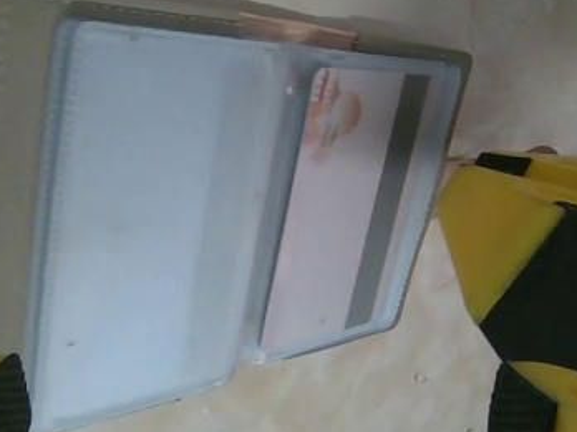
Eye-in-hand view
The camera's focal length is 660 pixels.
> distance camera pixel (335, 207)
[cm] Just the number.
19.2
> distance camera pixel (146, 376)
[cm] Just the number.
16.7
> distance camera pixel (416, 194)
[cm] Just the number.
21.9
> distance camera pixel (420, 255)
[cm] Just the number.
25.3
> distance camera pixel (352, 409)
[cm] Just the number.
26.1
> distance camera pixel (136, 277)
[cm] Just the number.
15.4
